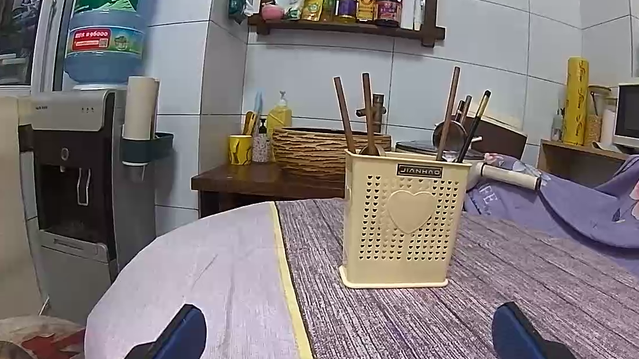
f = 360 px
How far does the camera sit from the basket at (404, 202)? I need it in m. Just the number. 0.391
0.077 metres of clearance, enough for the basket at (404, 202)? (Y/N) N
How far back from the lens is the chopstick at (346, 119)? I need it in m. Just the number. 0.432
